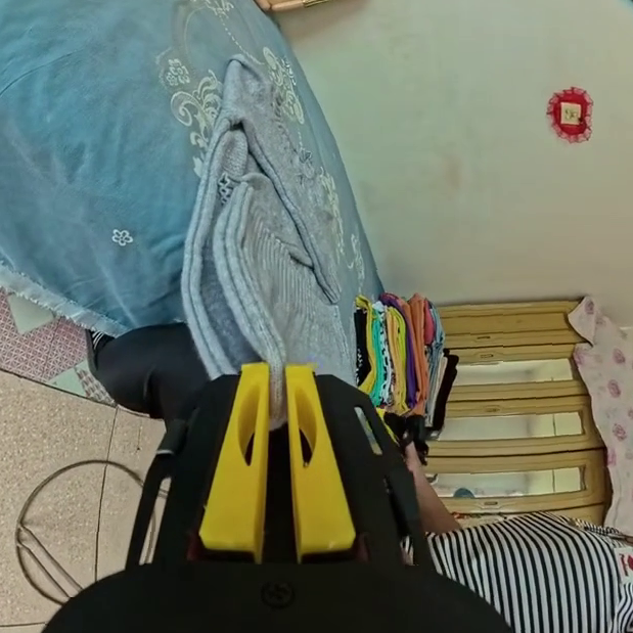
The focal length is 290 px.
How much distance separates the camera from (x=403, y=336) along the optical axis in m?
0.722

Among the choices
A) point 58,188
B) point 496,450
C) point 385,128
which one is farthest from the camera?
point 496,450

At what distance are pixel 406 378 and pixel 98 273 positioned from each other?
0.653 meters

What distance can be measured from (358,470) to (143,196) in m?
0.203

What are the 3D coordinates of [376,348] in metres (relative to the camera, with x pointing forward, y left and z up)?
(0.722, -0.154, -0.077)

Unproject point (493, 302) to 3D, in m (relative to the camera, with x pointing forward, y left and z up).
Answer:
(1.520, -1.026, 0.120)

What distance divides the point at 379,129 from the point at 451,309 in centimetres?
108.0

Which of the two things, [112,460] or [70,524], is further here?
[112,460]

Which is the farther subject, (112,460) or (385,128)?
(385,128)

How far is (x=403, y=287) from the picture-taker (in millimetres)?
1521

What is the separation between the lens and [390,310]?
2.485ft

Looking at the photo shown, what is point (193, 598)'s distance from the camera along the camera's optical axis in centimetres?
3.3

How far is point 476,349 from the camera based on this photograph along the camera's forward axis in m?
1.401

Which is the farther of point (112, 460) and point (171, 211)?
point (112, 460)

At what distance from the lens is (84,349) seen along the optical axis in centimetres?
42.7

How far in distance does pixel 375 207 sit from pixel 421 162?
257mm

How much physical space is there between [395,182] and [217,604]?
3.711ft

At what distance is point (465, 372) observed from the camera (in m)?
1.395

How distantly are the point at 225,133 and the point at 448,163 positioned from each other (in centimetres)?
90.9

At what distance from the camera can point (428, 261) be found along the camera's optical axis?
1323 millimetres

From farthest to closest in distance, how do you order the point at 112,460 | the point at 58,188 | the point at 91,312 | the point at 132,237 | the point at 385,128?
the point at 385,128 → the point at 112,460 → the point at 91,312 → the point at 132,237 → the point at 58,188

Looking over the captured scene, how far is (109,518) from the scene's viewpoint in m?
0.383

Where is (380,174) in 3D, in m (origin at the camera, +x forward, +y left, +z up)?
(0.955, -0.233, 0.502)
